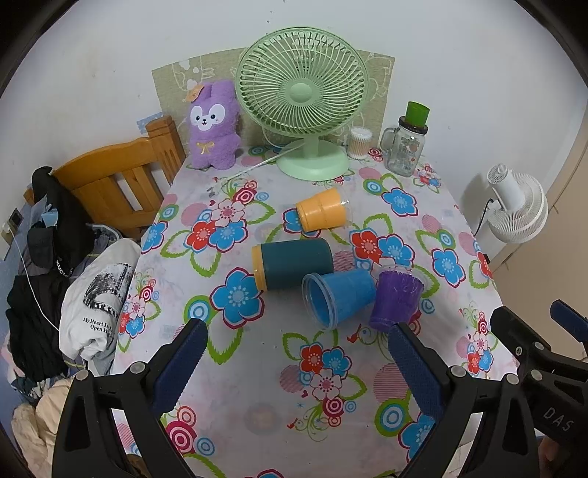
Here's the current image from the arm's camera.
Question: Which one is closer up, the green cap seen at x=417, y=114 or the cotton-swab jar seen at x=358, y=141? Tell me briefly.
Answer: The green cap, it seems.

Question: From where this photo was taken, how far away is the green desk fan seen at x=303, y=99? Answer in a sentence.
Answer: It's 290 millimeters away.

Question: Camera distance of the purple cup seen at x=397, y=299? Answer in a sentence.
Answer: The camera is 266 millimeters from the purple cup seen at x=397, y=299.

Question: hey which is further back, the flowered tablecloth seen at x=257, y=367 or the orange cup seen at x=323, y=214
Answer in a sentence.
Answer: The orange cup sits farther back.

Question: How much is the distance from the green cap seen at x=417, y=114 to the blue cup seen at x=339, y=299? Tell me briefly.
Answer: Somewhere around 434 millimeters.

